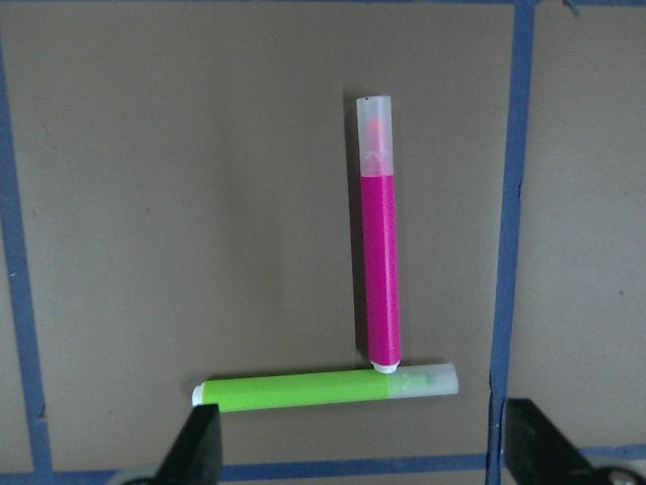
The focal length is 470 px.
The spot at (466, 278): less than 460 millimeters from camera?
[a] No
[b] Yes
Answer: [b] Yes
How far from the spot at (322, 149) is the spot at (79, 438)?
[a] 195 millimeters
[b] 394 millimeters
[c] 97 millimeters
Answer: [a] 195 millimeters
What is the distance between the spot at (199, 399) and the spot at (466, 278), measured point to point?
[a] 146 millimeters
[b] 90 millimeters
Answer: [a] 146 millimeters
